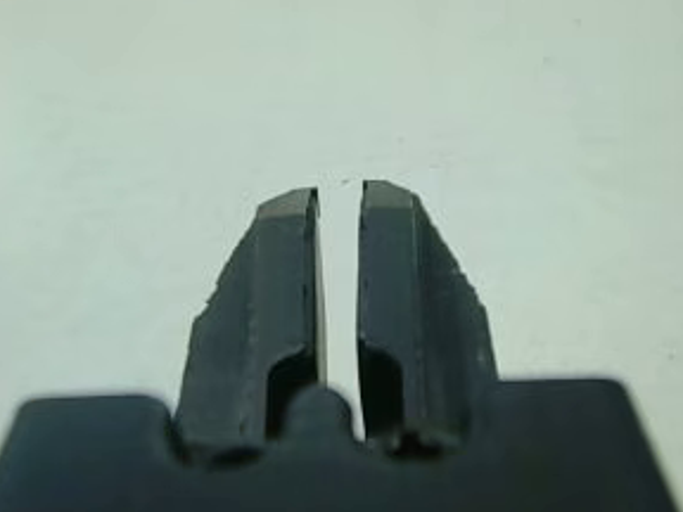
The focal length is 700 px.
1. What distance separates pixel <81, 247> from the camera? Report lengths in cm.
27.6 centimeters
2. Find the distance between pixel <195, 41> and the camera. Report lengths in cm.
45.4 centimeters
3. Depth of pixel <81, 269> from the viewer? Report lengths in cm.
26.5 centimeters
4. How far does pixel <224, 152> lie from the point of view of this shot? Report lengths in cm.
32.5 centimeters
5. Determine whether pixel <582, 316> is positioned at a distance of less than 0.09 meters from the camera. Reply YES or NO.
NO
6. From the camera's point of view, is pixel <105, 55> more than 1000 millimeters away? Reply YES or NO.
NO
